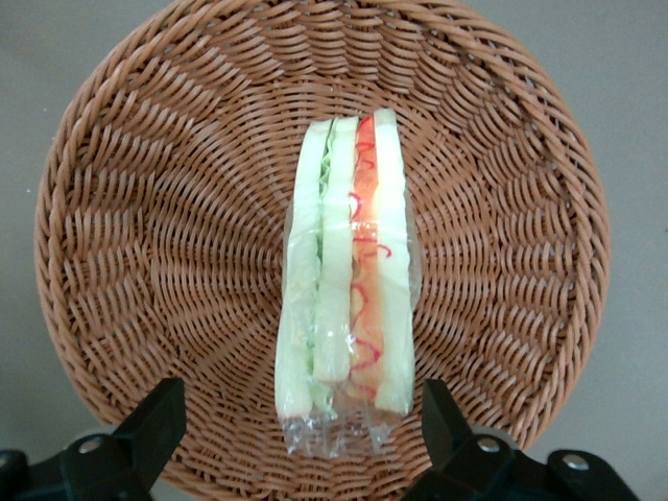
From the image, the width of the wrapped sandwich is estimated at 54 mm.
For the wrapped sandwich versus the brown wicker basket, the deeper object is the brown wicker basket.
